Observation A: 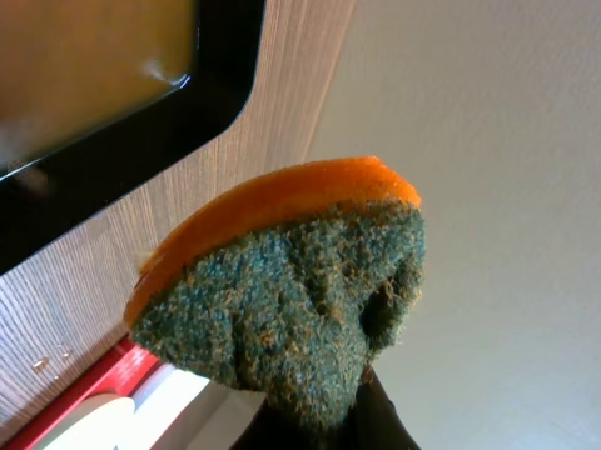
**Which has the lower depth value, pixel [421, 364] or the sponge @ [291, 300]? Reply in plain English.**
It looks like the sponge @ [291, 300] is nearer.

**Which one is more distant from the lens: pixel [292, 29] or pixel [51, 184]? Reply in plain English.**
It's pixel [292, 29].

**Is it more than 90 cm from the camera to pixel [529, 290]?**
nope

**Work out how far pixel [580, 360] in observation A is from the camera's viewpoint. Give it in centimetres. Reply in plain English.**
Approximately 44.8 cm.

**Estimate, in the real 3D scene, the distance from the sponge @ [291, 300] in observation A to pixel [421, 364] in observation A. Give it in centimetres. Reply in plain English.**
It's about 62.0 cm.

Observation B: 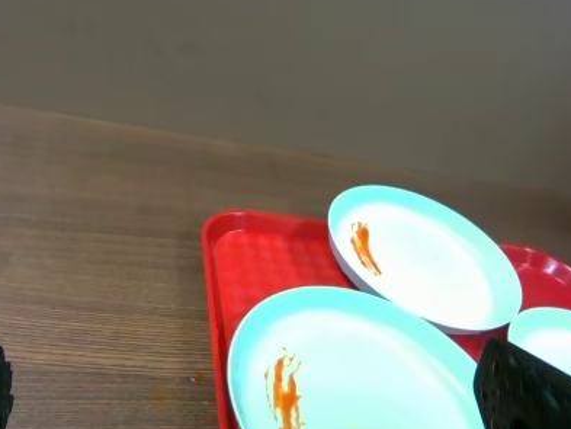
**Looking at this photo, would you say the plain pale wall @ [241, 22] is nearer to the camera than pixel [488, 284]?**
nope

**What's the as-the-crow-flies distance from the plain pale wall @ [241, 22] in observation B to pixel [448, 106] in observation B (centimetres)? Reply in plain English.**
The distance is about 30.1 cm.

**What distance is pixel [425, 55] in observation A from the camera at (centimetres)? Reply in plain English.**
Estimated at 36.6 cm.

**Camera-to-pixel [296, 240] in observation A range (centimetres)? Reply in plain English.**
It's about 6.7 cm away.

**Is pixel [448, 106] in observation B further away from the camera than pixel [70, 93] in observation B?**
yep

